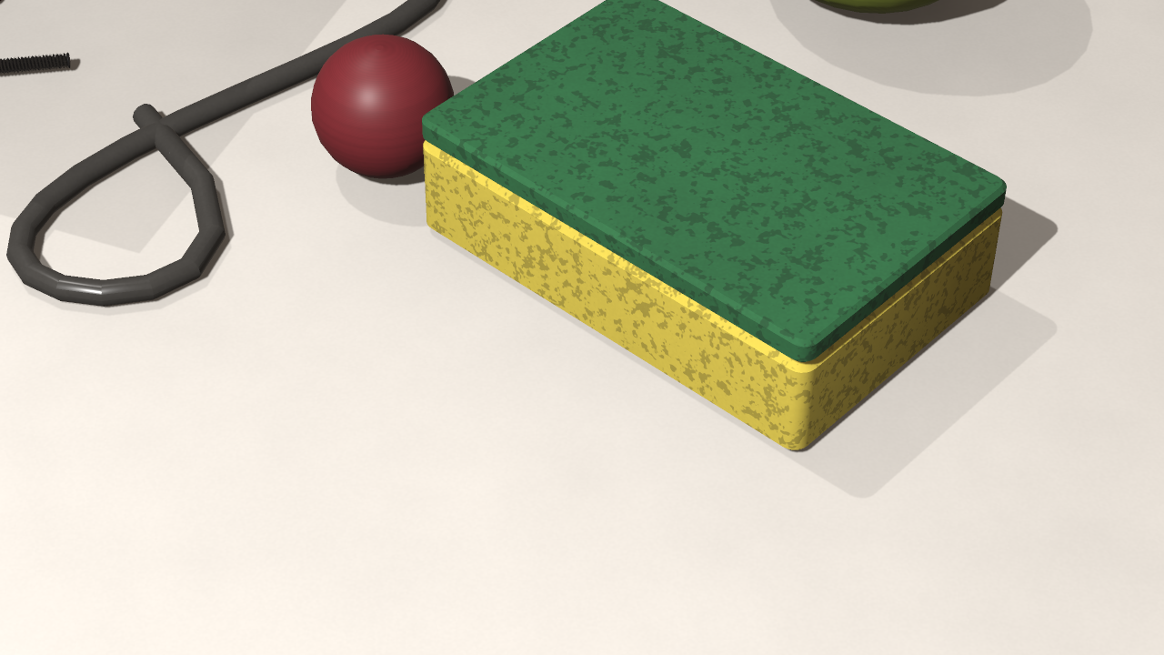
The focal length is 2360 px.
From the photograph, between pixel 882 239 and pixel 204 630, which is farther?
pixel 882 239

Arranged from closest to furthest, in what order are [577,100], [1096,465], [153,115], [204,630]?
[204,630], [1096,465], [577,100], [153,115]

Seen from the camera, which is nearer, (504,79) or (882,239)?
(882,239)

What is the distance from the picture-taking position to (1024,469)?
48.0 cm

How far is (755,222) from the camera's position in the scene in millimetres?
488

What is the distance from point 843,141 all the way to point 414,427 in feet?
0.36

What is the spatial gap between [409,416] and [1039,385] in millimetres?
133

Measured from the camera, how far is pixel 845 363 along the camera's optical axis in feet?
1.56

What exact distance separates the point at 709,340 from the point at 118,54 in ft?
0.61

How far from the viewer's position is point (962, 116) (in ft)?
1.86

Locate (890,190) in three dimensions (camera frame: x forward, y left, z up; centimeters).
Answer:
(49.6, -6.5, 2.9)

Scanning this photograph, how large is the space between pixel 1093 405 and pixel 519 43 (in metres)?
0.18

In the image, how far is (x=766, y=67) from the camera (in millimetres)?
527

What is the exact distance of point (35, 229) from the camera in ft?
1.73

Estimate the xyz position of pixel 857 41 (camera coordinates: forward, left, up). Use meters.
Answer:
(0.589, -0.069, 0.071)

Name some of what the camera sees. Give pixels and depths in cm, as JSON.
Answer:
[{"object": "ball", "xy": [377, 104], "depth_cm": 52.4}]

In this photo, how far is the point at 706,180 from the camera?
19.60 inches

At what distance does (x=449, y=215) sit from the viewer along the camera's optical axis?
0.52 meters
